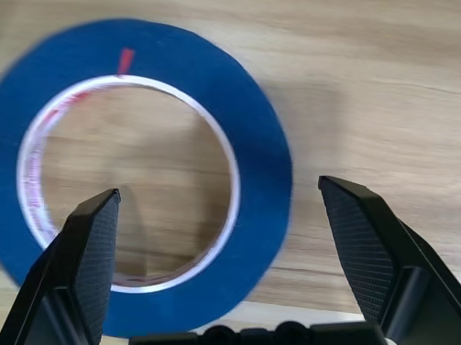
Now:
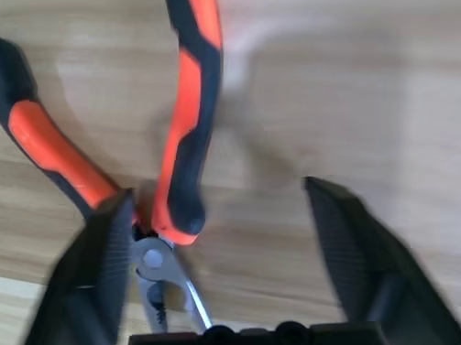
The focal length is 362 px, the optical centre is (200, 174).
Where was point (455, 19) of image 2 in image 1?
out of view
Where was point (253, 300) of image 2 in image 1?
hidden
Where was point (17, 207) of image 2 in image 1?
out of view
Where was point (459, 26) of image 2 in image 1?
out of view
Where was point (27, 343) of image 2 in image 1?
on the gripper
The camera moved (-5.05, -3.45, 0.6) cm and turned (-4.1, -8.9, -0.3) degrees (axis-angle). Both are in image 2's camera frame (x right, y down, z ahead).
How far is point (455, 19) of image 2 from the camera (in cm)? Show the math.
In image 1: out of view, so can't triangulate
Depth: about 12.1 cm
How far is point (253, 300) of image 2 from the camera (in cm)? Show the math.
In image 1: hidden, so can't triangulate
Depth: about 16.0 cm
